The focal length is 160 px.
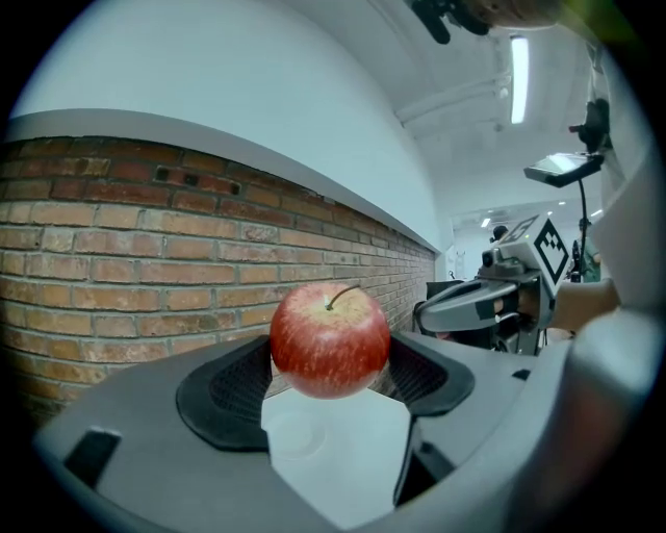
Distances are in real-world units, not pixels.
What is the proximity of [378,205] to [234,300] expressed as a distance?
635 mm

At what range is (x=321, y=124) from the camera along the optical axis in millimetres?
407

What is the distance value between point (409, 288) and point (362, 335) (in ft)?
4.738

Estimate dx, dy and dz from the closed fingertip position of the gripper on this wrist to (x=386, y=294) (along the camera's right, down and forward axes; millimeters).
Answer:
(343, 140, 854)

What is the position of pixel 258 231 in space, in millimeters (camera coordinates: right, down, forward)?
(-205, -91, 412)

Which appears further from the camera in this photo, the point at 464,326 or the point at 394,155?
the point at 394,155

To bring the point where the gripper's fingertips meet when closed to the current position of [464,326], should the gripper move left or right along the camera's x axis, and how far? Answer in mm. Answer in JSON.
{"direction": "right", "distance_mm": 117}

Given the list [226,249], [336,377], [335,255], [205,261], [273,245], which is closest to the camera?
[336,377]

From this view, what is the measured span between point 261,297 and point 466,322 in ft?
1.431

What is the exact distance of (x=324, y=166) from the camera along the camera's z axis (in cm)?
41.1

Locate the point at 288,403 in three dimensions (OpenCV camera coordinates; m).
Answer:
(-0.128, 0.415, 0.367)

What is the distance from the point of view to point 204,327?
0.295 metres

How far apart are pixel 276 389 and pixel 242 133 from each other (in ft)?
2.252

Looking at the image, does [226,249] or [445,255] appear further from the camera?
[445,255]

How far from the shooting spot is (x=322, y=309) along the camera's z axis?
77mm

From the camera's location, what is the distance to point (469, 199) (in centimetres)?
218.3

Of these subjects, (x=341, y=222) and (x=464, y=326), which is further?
(x=341, y=222)

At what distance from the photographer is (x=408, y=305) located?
1.301 metres

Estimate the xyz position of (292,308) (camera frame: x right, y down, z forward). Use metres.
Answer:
(-0.020, 0.023, 0.078)

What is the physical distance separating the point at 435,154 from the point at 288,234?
121.45 inches

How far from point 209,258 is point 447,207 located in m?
3.310

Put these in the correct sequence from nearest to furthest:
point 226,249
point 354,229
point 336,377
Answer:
point 336,377
point 226,249
point 354,229

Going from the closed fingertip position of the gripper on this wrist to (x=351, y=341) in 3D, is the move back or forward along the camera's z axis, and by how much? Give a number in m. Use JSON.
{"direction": "back", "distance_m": 0.042}

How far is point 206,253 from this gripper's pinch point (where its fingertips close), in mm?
373

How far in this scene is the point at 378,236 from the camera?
2.989ft

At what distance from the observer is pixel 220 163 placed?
322mm

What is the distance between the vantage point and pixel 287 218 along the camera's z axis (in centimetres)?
48.1
